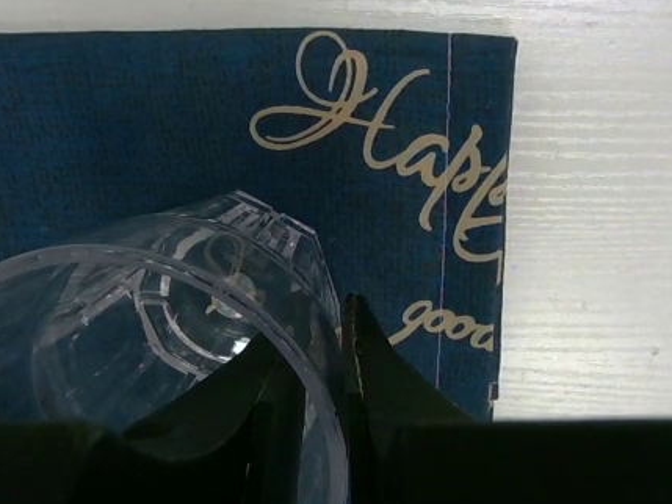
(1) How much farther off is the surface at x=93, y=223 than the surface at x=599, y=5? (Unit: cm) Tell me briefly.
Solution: 2.8 cm behind.
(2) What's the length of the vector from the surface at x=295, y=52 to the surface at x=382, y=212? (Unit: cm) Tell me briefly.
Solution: Approximately 5.2 cm.
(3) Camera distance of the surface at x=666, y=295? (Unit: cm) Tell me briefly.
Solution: I'd estimate 18.7 cm.
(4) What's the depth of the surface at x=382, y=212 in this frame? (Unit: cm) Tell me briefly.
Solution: Around 18.1 cm.
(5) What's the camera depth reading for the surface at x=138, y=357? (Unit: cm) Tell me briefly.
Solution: Roughly 18.2 cm from the viewpoint.
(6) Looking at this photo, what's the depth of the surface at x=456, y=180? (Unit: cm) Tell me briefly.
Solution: About 17.7 cm from the camera.
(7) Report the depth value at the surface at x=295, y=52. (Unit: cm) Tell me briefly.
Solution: Around 17.0 cm.
